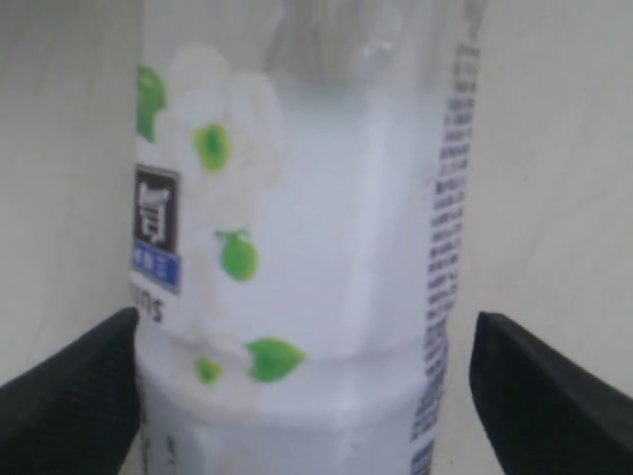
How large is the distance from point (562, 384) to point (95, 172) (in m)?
0.115

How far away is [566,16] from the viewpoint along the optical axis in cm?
12.7

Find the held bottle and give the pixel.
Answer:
(298, 247)

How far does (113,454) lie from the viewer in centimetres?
9.8

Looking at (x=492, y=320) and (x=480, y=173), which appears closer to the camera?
(x=492, y=320)

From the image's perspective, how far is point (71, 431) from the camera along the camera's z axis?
3.21 inches

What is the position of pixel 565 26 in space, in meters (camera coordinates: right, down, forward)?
(0.065, -0.049, 0.128)

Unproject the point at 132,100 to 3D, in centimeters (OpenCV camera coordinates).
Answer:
(-4.6, -2.9, 12.4)

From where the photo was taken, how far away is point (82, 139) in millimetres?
125

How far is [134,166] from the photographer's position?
0.419 feet

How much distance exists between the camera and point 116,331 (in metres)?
0.100

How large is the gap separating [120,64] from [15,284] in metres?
0.065

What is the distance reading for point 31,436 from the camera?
0.228 ft

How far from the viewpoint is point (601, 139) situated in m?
0.135

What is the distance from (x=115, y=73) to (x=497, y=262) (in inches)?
4.52

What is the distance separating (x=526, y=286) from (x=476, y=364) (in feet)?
0.121

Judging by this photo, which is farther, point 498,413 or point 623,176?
point 623,176
